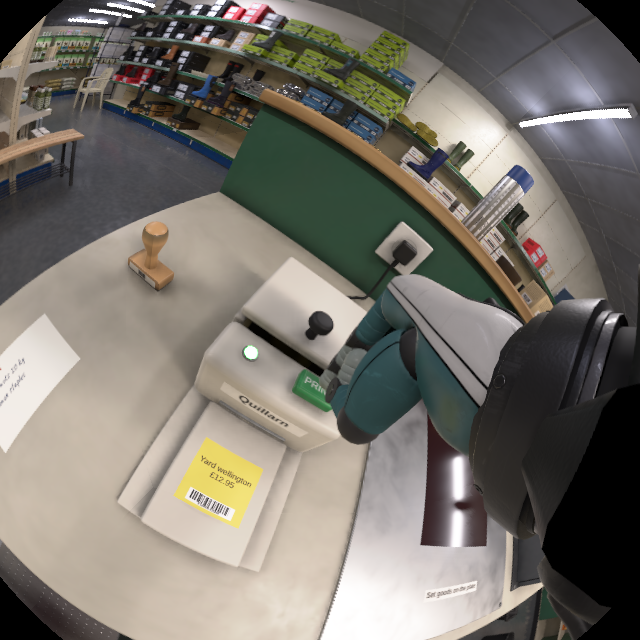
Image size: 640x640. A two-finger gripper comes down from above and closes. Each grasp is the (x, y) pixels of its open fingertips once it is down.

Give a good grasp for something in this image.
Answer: [[136, 234], [171, 261]]

